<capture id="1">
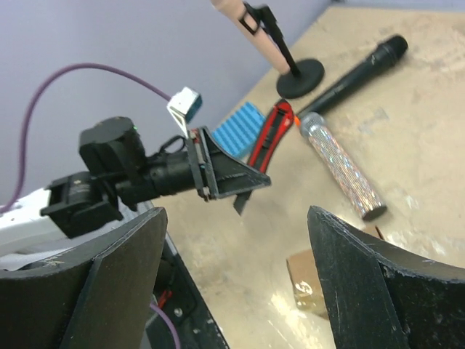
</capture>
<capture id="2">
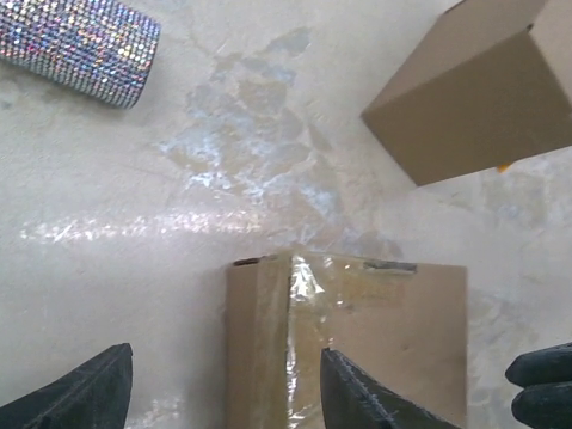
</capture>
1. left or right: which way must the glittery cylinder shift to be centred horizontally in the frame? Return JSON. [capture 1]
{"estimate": "left"}
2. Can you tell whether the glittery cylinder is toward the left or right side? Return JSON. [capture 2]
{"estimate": "left"}
